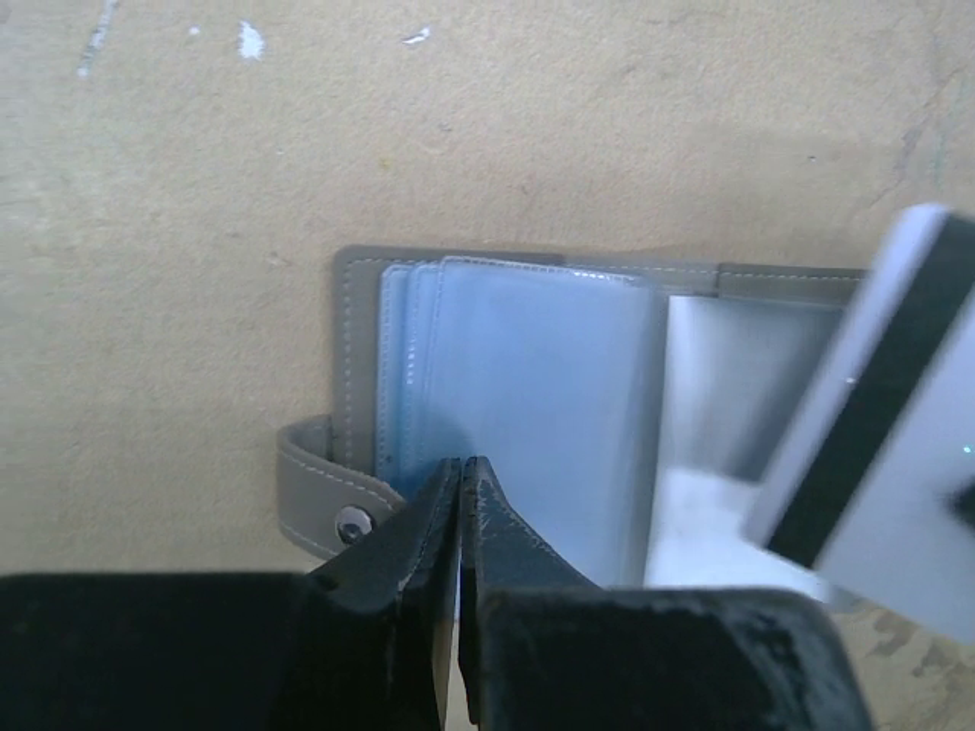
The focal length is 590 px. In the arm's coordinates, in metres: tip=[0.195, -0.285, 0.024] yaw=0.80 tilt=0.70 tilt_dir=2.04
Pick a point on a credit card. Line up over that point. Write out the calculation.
Credit card: pixel (884, 442)
Spot straight below the gripper: (451, 455)
Gap right in the image ≈ 0.084 m
Gap up in the image ≈ 0.013 m
Image right, in the arm's axes = (cos(yaw), sin(yaw)) = (cos(0.80), sin(0.80)) = (0.697, 0.717)
Image up, in the arm's axes = (-sin(yaw), cos(yaw)) = (-0.717, 0.697)
Move = gap right × image right + gap up × image up = 0.084 × (0.697, 0.717) + 0.013 × (-0.717, 0.697) = (0.049, 0.069) m
Goal = tip + move = (0.195, -0.285) + (0.049, 0.069) = (0.244, -0.216) m
Length of the move = √(0.049² + 0.069²) = 0.085 m
Lined up before moving (within 0.02 m)? 0.085 ≥ 0.02, so no
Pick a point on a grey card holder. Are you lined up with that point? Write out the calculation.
Grey card holder: pixel (518, 366)
Spot straight below the gripper: (451, 455)
Gap right in the image ≈ 0.015 m
Gap up in the image ≈ 0.025 m
Image right, in the arm's axes = (cos(yaw), sin(yaw)) = (cos(0.80), sin(0.80)) = (0.697, 0.717)
Image up, in the arm's axes = (-sin(yaw), cos(yaw)) = (-0.717, 0.697)
Move = gap right × image right + gap up × image up = 0.015 × (0.697, 0.717) + 0.025 × (-0.717, 0.697) = (-0.007, 0.028) m
Goal = tip + move = (0.195, -0.285) + (-0.007, 0.028) = (0.188, -0.257) m
Length of the move = √((-0.007)² + 0.028²) = 0.029 m
Lined up (within 0.02 m)? 0.029 ≥ 0.02, so no
